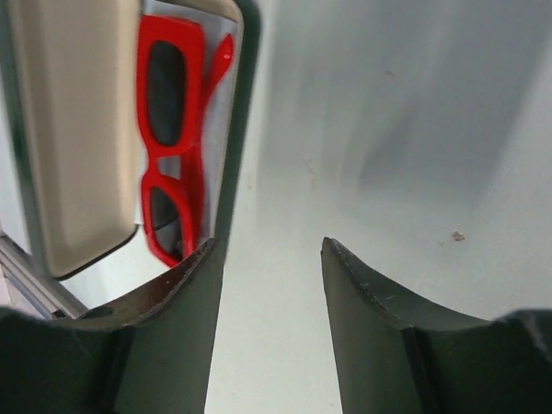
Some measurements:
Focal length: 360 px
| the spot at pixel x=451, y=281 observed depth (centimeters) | 14 |
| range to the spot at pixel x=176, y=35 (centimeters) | 15 |
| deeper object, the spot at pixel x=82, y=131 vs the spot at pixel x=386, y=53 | spot at pixel x=82, y=131 |
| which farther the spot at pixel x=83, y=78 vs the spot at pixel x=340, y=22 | spot at pixel x=83, y=78 |
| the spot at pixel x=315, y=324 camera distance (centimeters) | 20 |
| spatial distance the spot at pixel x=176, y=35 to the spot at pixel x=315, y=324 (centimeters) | 16 |
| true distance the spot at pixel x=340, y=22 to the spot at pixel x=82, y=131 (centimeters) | 14 |
